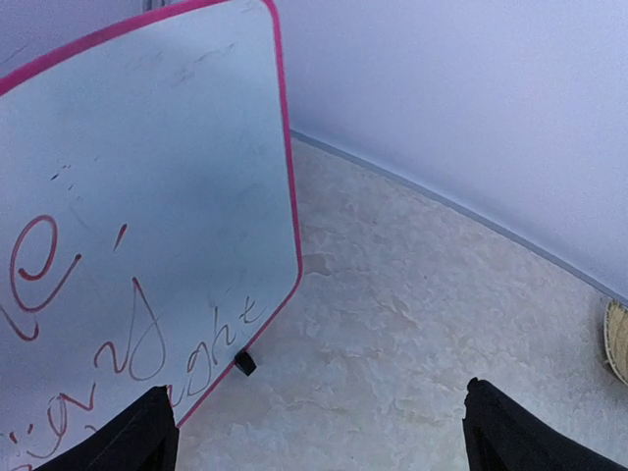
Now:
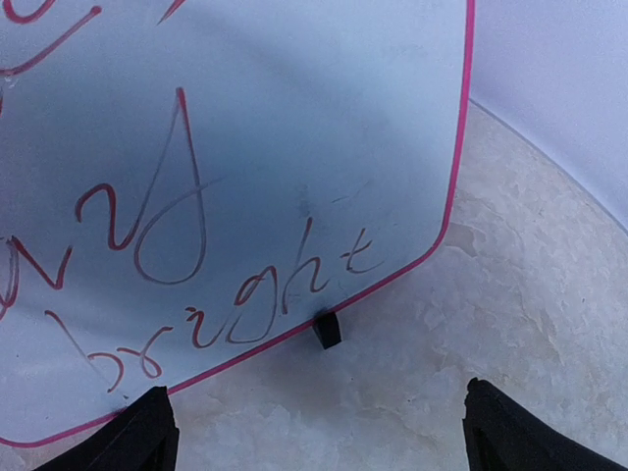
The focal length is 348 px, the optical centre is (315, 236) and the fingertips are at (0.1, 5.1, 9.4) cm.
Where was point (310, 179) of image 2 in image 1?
[210, 286]
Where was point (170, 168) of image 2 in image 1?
[138, 318]
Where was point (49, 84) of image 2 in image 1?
[62, 306]
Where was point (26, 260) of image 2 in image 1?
[69, 402]
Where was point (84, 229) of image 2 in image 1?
[100, 370]
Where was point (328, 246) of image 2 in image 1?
[230, 316]
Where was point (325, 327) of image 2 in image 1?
[243, 362]
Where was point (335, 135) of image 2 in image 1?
[218, 258]
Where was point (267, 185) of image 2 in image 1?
[189, 302]
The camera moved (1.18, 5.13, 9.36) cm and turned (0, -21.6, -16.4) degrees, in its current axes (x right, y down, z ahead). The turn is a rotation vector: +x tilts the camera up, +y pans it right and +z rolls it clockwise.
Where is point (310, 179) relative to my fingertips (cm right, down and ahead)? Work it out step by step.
In image 1: (210, 286)
Lens distortion: small
Without the rotation = (210, 286) rotated by (0, 21.6, 16.4) degrees = (333, 272)
Shift in y = 272 - 179 = 93 px
Pixels from centre = 272 - 236 = 36 px
Depth = (focal length * move down - pixels from centre * move ahead) / shift = (348 * 5.13 - 36 * 9.36) / 93 = (1785.24 - 336.96) / 93 = 1448.28 / 93 = 15.6 cm
Right of the camera = (x - centre x) * depth / focal length = (310 - 315) * 15.6 / 348 = -0.2 cm
Down from the camera = (y - centre y) * depth / focal length = (179 - 236) * 15.6 / 348 = -2.6 cm
Offset = (right, down, depth) - fingertips = (-0.2, -2.6, 15.6) - (0.1, 5.1, 9.4) = (-0.3, -7.7, 6.2) cm
If I closed now, would that point be between the fingertips? no
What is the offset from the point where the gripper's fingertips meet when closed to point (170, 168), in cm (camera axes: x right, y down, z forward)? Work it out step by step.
In image 1: (138, 318)
Lens distortion: too large to triangulate
Estimated depth ~ 11.4 cm
Right of the camera ~ -5.1 cm
Down from the camera ~ -2.4 cm
Offset = (right, down, depth) - fingertips = (-5.1, -2.4, 11.4) - (0.1, 5.1, 9.4) = (-5.2, -7.5, 2.0) cm
If I closed now, would that point be between the fingertips? no
